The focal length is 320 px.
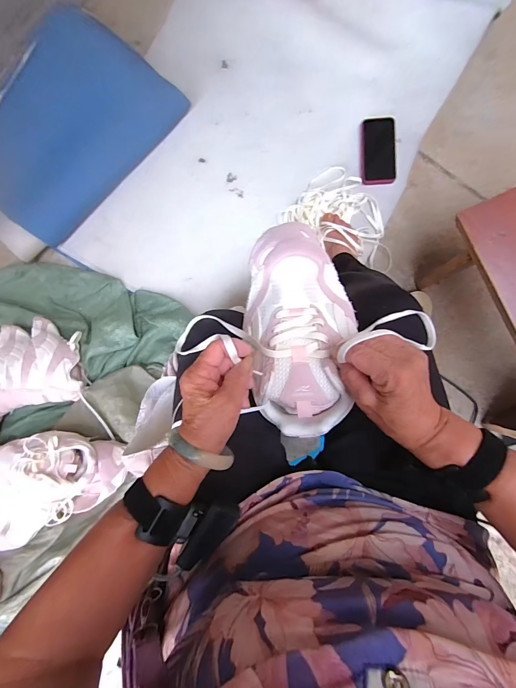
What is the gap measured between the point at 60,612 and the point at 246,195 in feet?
2.720

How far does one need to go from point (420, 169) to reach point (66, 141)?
890 mm

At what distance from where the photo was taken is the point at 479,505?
26.8cm

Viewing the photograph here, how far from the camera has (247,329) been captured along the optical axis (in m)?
0.377

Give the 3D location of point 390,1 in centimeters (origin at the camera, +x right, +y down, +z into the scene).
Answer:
(31.8, -82.1, 76.8)

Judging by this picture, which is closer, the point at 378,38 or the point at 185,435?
the point at 185,435

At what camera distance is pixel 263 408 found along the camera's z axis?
36.9cm

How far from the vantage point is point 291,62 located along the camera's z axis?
844 millimetres

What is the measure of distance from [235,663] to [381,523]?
0.168 metres

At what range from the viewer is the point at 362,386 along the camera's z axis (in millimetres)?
295

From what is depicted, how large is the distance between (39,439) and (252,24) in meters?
1.158

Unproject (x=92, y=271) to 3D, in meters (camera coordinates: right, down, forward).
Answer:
(-0.420, -0.183, 0.813)

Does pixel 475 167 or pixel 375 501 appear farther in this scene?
pixel 475 167

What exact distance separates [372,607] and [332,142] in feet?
3.019

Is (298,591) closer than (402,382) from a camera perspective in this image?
Yes

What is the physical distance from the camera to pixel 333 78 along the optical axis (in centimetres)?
82.4

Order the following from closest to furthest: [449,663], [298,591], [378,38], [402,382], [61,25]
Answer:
1. [449,663]
2. [298,591]
3. [402,382]
4. [61,25]
5. [378,38]

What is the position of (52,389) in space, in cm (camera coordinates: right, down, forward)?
(-46.2, 10.3, 72.1)

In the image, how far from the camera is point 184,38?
84.6 centimetres

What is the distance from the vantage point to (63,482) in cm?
66.3

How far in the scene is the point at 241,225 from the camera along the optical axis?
2.697 feet

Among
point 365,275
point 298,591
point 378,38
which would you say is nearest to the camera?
point 298,591

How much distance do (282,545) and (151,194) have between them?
0.860m
